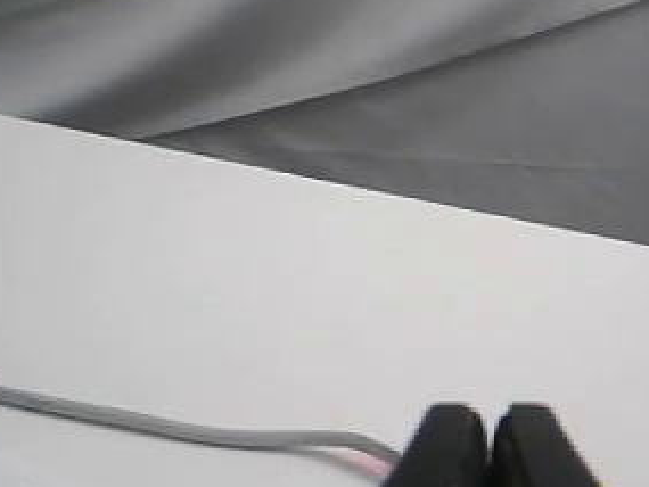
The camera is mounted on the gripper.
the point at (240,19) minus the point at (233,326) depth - 2 feet
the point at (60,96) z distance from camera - 5 feet
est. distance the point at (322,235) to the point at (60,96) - 3 feet
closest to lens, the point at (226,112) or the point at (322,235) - the point at (322,235)
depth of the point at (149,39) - 4 feet
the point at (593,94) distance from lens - 4 feet
